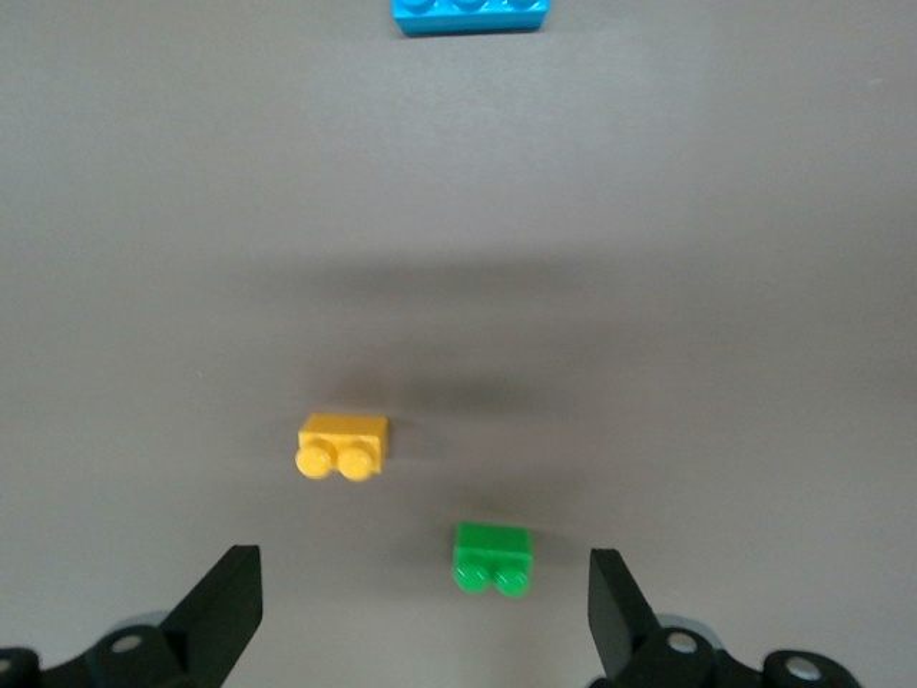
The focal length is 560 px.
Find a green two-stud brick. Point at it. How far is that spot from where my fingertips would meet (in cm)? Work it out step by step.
Where the fingertips would meet: at (428, 560), depth ~ 16.4 cm
Green two-stud brick: at (495, 558), depth ~ 45.3 cm
Forward = object depth - fingertip depth = 45.3 - 16.4 = 28.9 cm
Right of the fingertips ~ 3.7 cm
Down from the fingertips ~ 10.8 cm
Total distance = sqrt(forward**2 + right**2 + down**2) = sqrt(28.9**2 + 3.7**2 + 10.8**2) = 31.1 cm
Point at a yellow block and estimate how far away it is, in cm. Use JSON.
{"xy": [344, 445], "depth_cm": 42.6}
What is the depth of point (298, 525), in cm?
49.4
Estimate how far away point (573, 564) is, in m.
0.501
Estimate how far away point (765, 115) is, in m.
0.384
